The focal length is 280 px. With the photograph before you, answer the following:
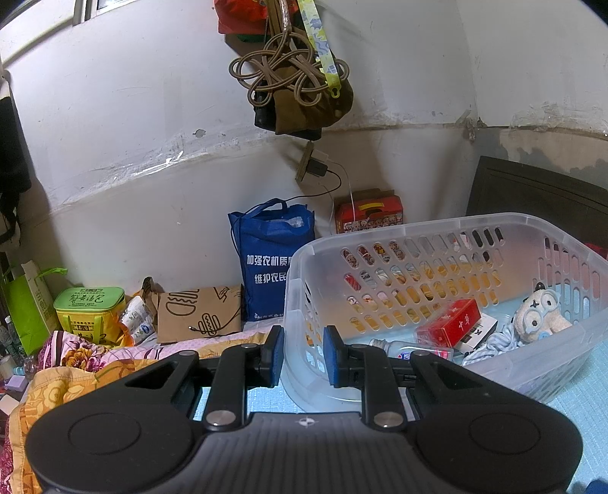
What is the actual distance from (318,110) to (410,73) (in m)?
0.584

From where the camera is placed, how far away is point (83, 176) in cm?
71.5

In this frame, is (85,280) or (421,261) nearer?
(421,261)

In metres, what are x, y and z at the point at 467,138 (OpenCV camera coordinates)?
(0.754, -0.607, 1.052)

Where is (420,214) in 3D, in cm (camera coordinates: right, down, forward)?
(50.5, -24.1, 115.2)

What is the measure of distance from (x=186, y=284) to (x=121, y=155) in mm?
523

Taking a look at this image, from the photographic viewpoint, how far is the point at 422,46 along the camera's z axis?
2.721ft

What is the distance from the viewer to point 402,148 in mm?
1006

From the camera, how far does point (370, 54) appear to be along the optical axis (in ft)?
2.684

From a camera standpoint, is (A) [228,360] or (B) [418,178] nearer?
(A) [228,360]

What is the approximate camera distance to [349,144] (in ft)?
3.120

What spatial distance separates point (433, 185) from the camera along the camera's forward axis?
43.58 inches

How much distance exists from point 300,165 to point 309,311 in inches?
31.24

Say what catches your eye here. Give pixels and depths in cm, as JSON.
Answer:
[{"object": "scuffed white wall", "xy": [151, 113], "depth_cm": 71.9}, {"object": "plastic laundry basket", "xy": [436, 236], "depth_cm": 27.1}, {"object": "green box", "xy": [89, 308], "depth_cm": 74.6}, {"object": "blue shopping bag", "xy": [269, 266], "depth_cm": 87.4}, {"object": "red gift carton", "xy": [368, 211], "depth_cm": 102.1}]

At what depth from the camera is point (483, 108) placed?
966 mm

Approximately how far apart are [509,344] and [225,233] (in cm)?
89.4

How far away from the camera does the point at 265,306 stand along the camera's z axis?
3.056ft

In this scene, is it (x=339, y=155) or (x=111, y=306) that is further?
(x=339, y=155)
